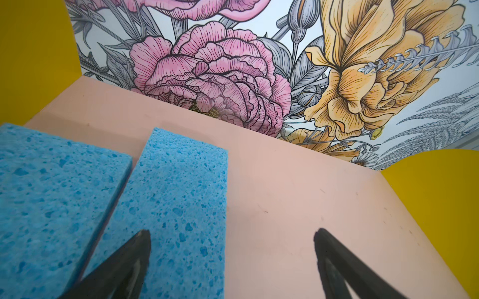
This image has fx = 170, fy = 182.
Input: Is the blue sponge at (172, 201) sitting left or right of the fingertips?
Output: left
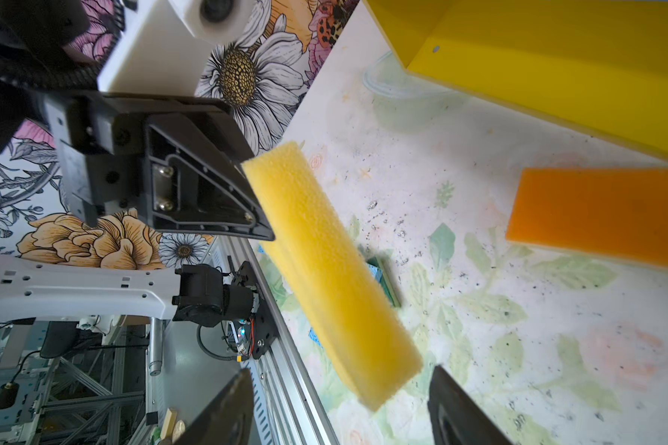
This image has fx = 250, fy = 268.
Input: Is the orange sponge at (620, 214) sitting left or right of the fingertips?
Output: right
